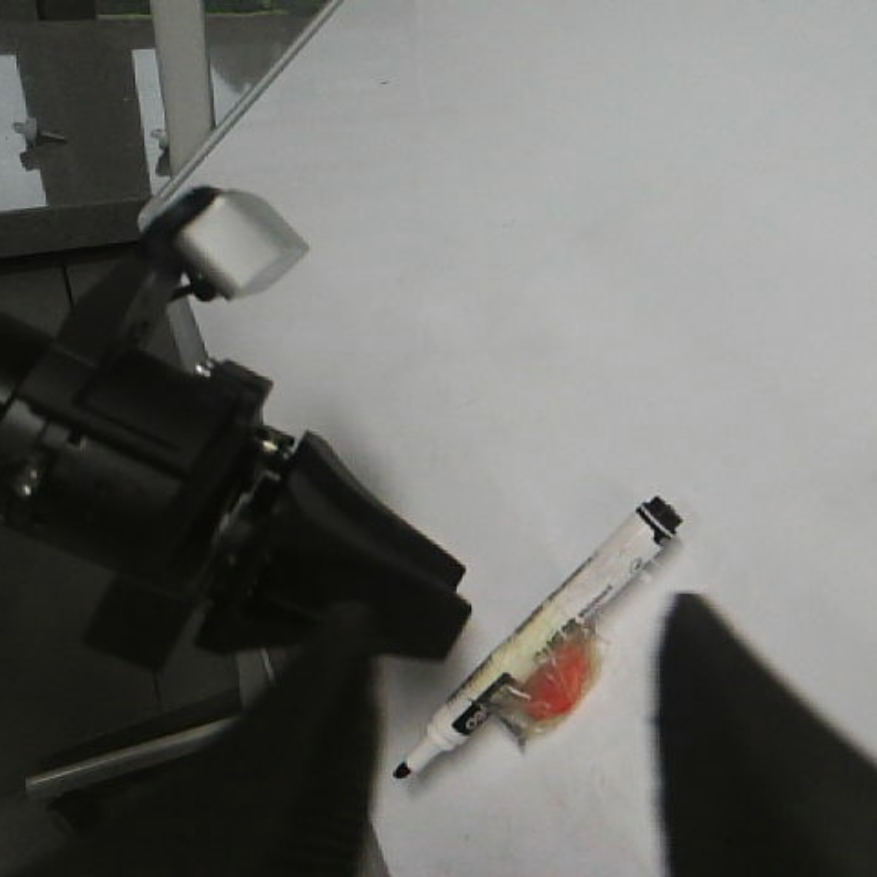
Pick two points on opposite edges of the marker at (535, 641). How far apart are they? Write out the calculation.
Real span ≈ 14.0 cm
Opposite edges: (398, 777), (671, 508)
Apparent span = sqrt((671 - 398)^2 + (777 - 508)^2) = 383 px
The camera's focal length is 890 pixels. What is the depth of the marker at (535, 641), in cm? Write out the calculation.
Depth = focal length * real span / apparent span = 890 * 14.0 / 383 = 32.5 cm
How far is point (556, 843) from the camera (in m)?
0.29
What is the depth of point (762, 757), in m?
0.08
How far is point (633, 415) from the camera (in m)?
0.35
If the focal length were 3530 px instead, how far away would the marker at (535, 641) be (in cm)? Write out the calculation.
Depth = focal length * real span / apparent span = 3530 * 14.0 / 383 = 129.0 cm
